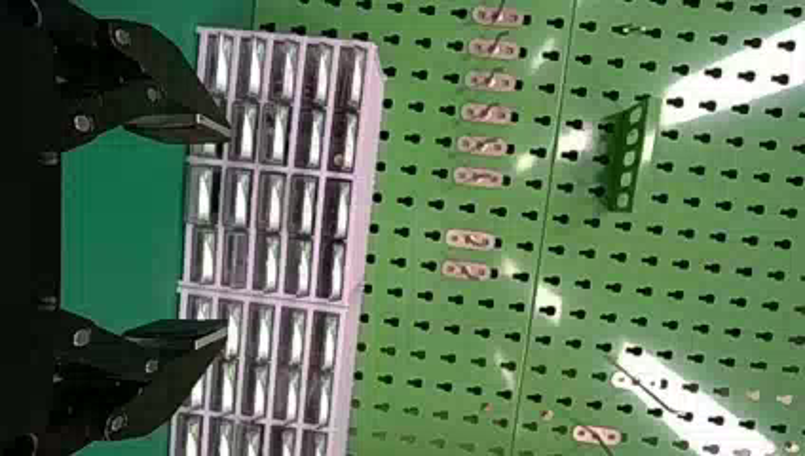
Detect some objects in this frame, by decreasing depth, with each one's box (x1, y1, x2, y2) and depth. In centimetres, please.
1. green pegboard: [256, 0, 805, 456]; 73.5 cm
2. green metal bracket: [606, 97, 661, 213]; 65.6 cm
3. white plastic drawer organizer: [171, 28, 384, 456]; 56.3 cm

